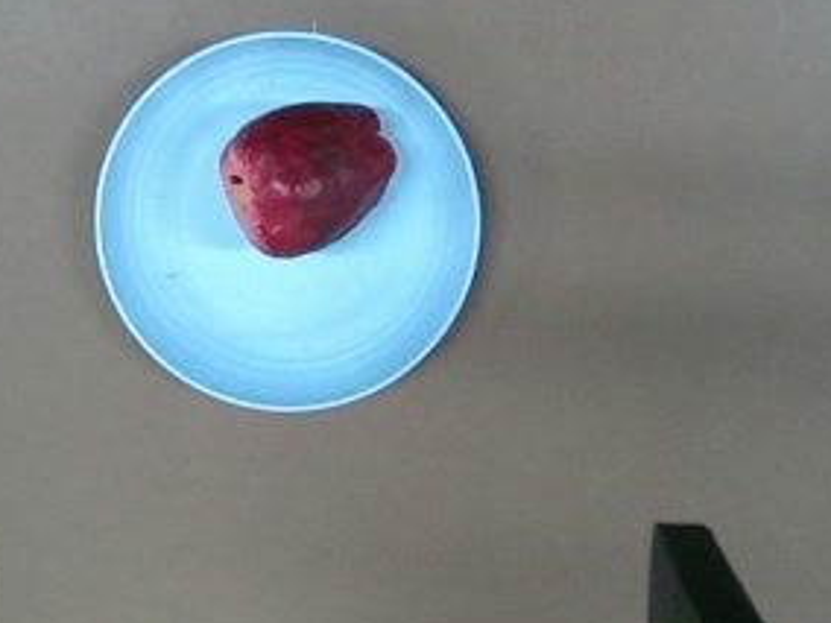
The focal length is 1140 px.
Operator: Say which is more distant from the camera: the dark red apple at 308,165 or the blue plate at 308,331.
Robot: Of the dark red apple at 308,165 and the blue plate at 308,331, the one farther from the camera is the blue plate.
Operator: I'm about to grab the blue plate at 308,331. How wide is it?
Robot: The blue plate at 308,331 is approximately 19.7 centimetres in width.
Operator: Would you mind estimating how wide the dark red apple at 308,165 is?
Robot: Measured across, the dark red apple at 308,165 comes to 8.0 centimetres.
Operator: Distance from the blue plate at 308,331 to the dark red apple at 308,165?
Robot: The blue plate at 308,331 lies at a distance from the dark red apple at 308,165 of about 12.4 centimetres.
